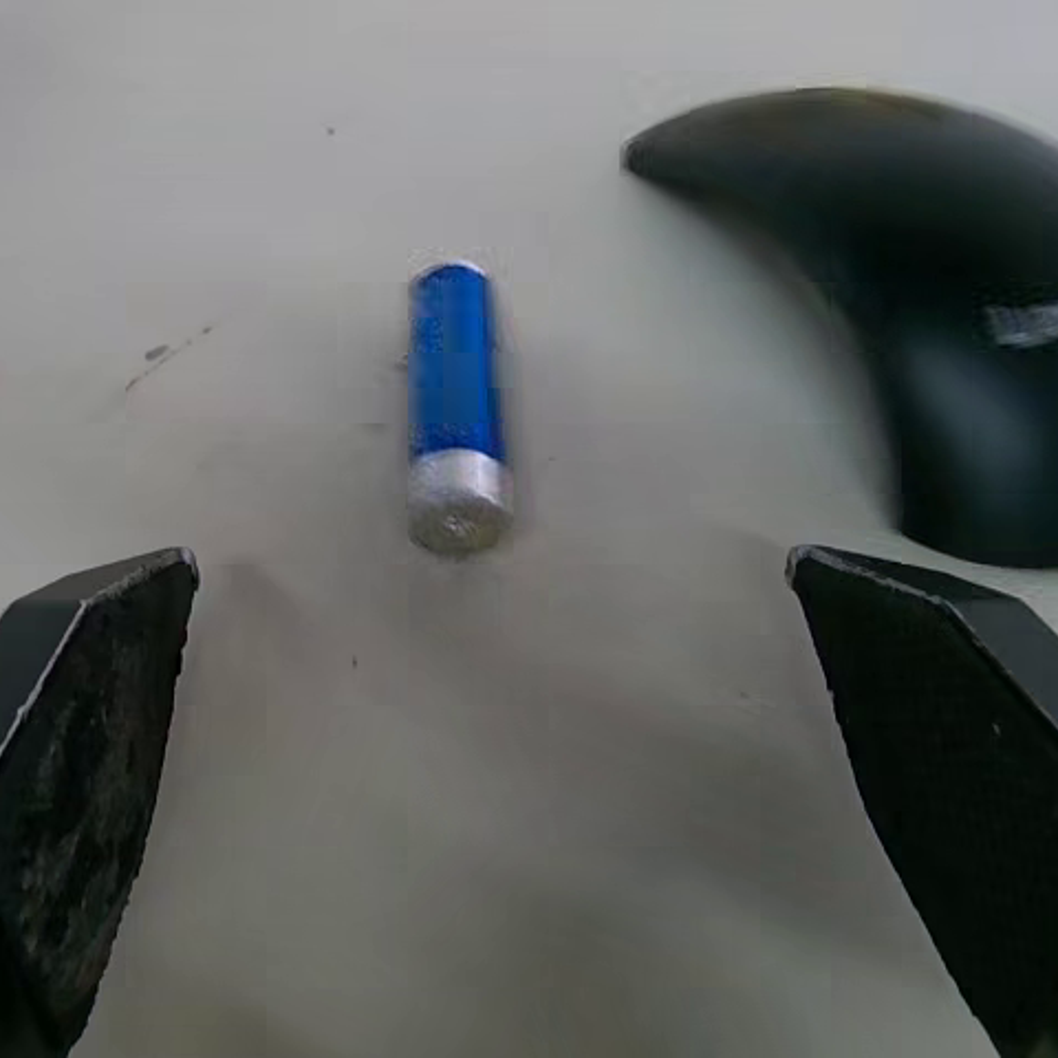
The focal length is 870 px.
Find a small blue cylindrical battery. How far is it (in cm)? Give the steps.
Pixel: (459, 474)
Opposite edges: (413, 408), (499, 408)
Apparent span = 499 - 413 = 86 px
Real span: about 1.2 cm
Depth = focal length * real span / apparent span = 870 * 1.2 / 86 = 12.1 cm
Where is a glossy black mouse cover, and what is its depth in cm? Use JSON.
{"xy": [988, 331], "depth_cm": 11.4}
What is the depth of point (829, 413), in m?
0.123
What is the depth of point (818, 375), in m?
0.128
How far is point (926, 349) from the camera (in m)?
0.116
